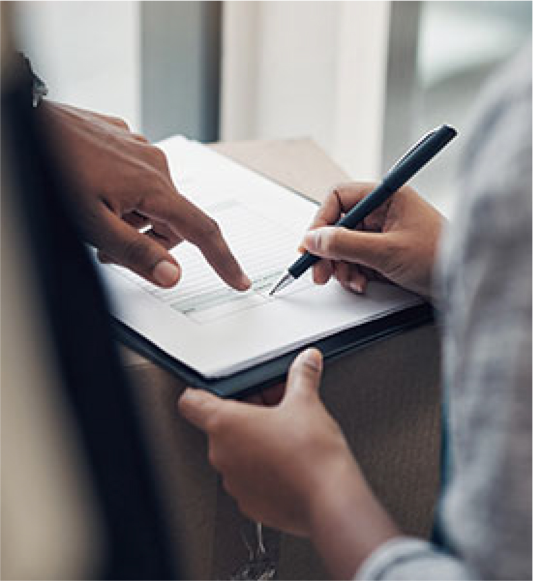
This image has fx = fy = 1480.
the pen clip at pixel (x=414, y=147) actual length = 4.0 centimetres
max dimension of the black pen at pixel (x=379, y=193) = 13.7 centimetres
camera range to the black pen at pixel (x=379, y=193) = 83.0 centimetres
